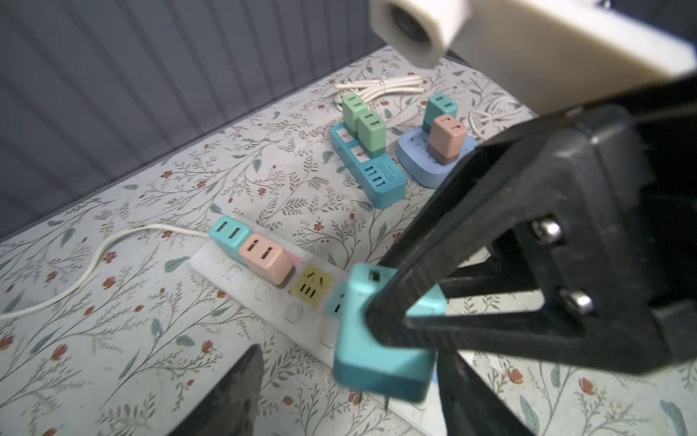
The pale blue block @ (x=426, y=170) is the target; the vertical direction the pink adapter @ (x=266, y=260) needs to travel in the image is up.
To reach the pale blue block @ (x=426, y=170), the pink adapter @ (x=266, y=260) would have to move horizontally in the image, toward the right.
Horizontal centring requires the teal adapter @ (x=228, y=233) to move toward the right.
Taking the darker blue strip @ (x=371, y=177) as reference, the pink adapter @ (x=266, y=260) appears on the left side in the photo.
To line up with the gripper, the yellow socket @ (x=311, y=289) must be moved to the right in this image.
